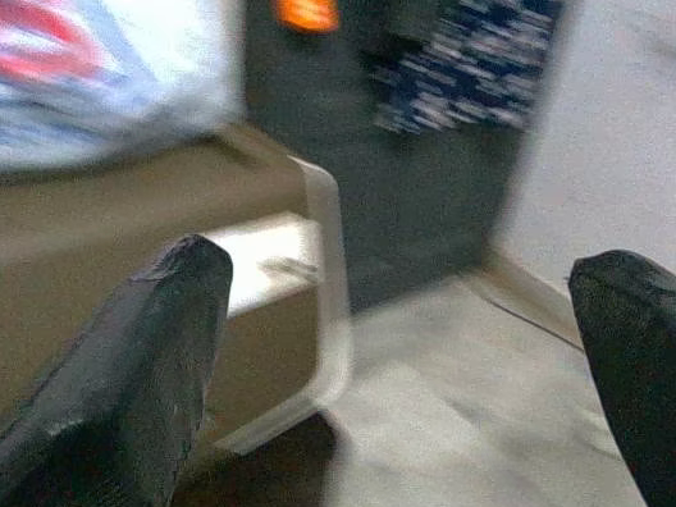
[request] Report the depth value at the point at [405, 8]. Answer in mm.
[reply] Its depth is about 796 millimeters.
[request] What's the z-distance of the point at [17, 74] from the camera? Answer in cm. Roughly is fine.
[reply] Somewhere near 32 centimeters.
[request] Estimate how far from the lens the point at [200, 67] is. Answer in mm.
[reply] 414 millimeters.
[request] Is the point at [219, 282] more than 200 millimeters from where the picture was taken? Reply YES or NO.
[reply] NO
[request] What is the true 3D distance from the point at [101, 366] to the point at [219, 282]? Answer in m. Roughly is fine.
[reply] They're about 0.03 meters apart.
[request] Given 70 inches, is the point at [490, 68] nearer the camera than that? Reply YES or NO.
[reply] YES
